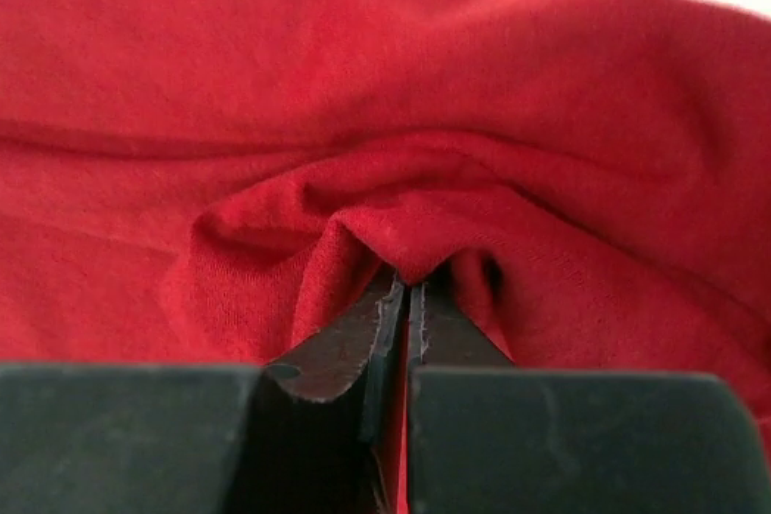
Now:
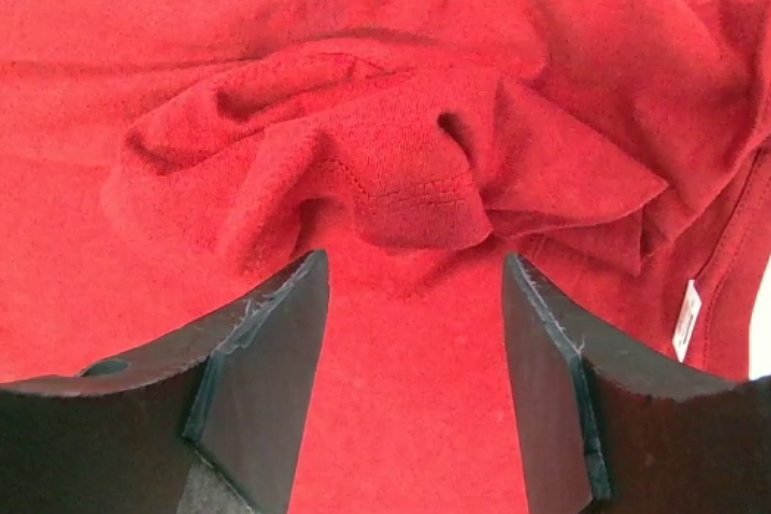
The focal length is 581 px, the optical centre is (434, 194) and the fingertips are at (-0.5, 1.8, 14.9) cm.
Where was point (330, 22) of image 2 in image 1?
[437, 115]
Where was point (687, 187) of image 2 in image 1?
out of view
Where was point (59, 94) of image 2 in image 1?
[135, 177]
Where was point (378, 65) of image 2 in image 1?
[488, 165]
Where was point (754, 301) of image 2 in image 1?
out of view
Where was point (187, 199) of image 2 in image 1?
[253, 295]
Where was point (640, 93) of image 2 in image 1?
out of view
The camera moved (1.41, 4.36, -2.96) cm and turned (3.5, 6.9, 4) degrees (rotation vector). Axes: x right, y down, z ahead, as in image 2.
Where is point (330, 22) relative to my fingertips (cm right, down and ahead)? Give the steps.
Match in image 1: (437, 115)
Lens distortion: small
Without the rotation = (437, 115) rotated by (-3.5, -6.9, -4) degrees = (363, 153)
Shift in y = 153 - 22 = 131 px
Pixels from centre = 153 - 194 = -41 px
Depth = (focal length * move down - pixels from centre * move ahead) / shift = (581 * 4.36 - (-41) * (-2.96)) / 131 = (2533.16 - 121.36) / 131 = 2411.8 / 131 = 18.4 cm
Right of the camera = (x - centre x) * depth / focal length = (330 - 434) * 18.4 / 581 = -3.3 cm
Down from the camera = (y - centre y) * depth / focal length = (22 - 194) * 18.4 / 581 = -5.4 cm
Offset = (right, down, depth) - fingertips = (-3.3, -5.4, 18.4) - (-0.5, 1.8, 14.9) = (-2.8, -7.2, 3.5) cm
Between the fingers? no
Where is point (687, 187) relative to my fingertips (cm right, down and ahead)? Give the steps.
Match in image 1: out of view, so can't triangulate
Depth by eye: about 19.6 cm
Right of the camera = (x - centre x) * depth / focal length = (687 - 434) * 19.6 / 581 = 8.5 cm
Down from the camera = (y - centre y) * depth / focal length = (187 - 194) * 19.6 / 581 = -0.2 cm
Offset = (right, down, depth) - fingertips = (8.5, -0.2, 19.6) - (-0.5, 1.8, 14.9) = (9.0, -2.0, 4.7) cm
Between the fingers? no
